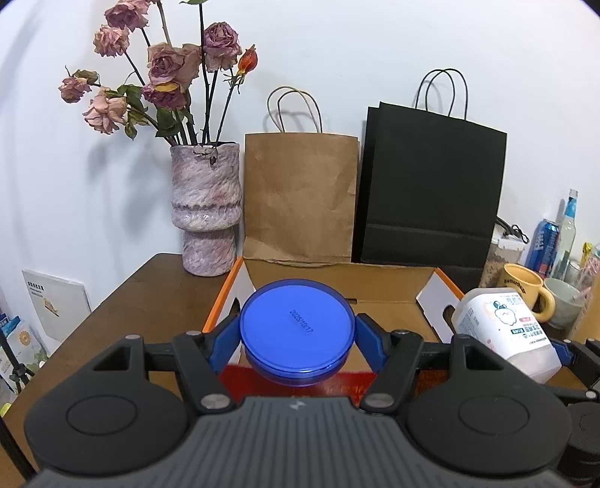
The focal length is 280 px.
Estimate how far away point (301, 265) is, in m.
0.440
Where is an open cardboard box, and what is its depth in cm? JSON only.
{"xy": [338, 274], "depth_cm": 44.6}
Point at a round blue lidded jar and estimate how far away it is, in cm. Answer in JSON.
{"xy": [296, 327], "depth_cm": 14.6}
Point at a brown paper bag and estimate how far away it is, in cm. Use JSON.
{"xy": [300, 199], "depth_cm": 49.0}
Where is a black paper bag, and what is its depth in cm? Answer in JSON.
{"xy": [431, 188], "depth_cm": 42.3}
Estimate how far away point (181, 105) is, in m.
0.344
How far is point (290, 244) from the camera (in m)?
0.516
